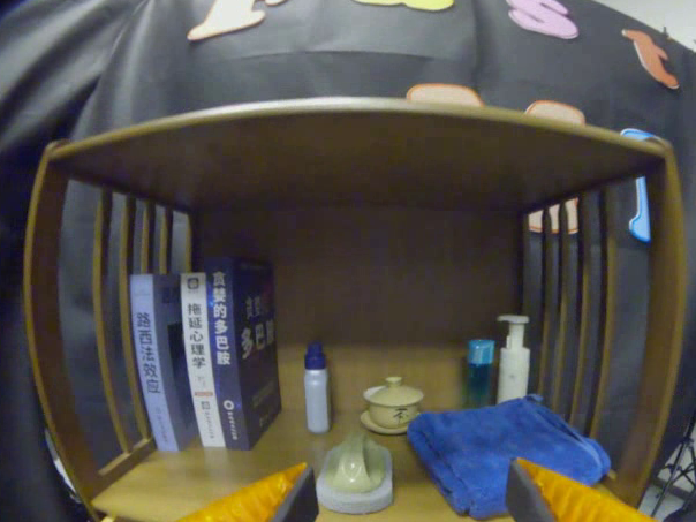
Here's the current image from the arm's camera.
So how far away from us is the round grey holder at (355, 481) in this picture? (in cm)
27.8
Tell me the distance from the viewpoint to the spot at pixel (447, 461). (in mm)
287
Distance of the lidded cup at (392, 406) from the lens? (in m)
0.435
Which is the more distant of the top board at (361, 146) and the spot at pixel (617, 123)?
spot at pixel (617, 123)
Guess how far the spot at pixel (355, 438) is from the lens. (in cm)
34.0
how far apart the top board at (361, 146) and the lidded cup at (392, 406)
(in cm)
34.5
